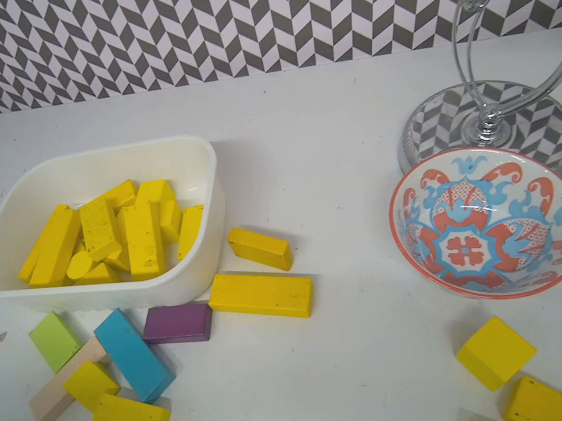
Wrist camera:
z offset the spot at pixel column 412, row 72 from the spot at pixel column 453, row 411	0.223m
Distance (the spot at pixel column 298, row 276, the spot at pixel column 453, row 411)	0.147m
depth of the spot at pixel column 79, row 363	0.286m
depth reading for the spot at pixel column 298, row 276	0.320m
